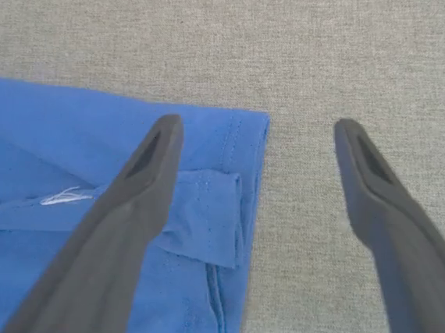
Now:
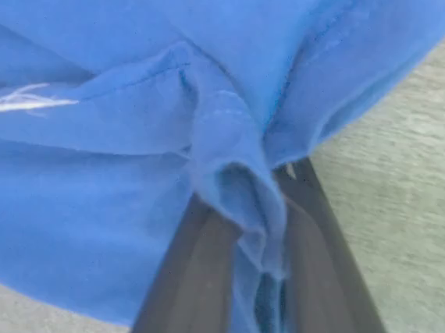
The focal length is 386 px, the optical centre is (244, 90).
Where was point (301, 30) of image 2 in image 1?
[206, 158]
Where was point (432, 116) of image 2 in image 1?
[276, 193]
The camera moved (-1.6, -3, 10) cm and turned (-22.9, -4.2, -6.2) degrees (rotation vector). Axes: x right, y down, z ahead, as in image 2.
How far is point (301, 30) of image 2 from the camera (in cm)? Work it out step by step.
Match in image 1: (206, 158)
Lens distortion: small
Without the rotation = (206, 158) rotated by (22.9, 4.2, 6.2) degrees = (236, -1)
Shift in x = 236 − 301 = -65 px
Pixels from centre = 236 − 244 = -8 px
Depth = (focal length × move right − pixels from centre × move ahead) ÷ shift = (386 × (-1.6) − (-8) × 10) ÷ (-65) = (-617.6 − (-80)) ÷ (-65) = -537.6 ÷ (-65) = 8.3 cm
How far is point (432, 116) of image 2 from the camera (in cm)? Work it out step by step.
Match in image 1: (276, 193)
Lens distortion: small
Without the rotation = (276, 193) rotated by (22.9, 4.2, 6.2) degrees = (301, 41)
Shift in x = 301 − 432 = -131 px
Pixels from centre = 301 − 244 = 57 px
Depth = (focal length × move right − pixels from centre × move ahead) ÷ shift = (386 × (-1.6) − 57 × 10) ÷ (-131) = (-617.6 − 570) ÷ (-131) = -1187.6 ÷ (-131) = 9.1 cm
